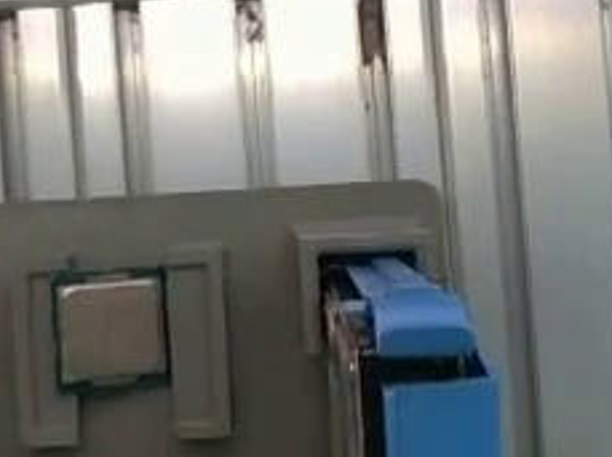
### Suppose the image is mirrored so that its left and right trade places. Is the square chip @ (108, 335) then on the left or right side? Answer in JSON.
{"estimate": "right"}

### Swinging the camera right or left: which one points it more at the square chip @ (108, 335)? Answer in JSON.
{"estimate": "left"}

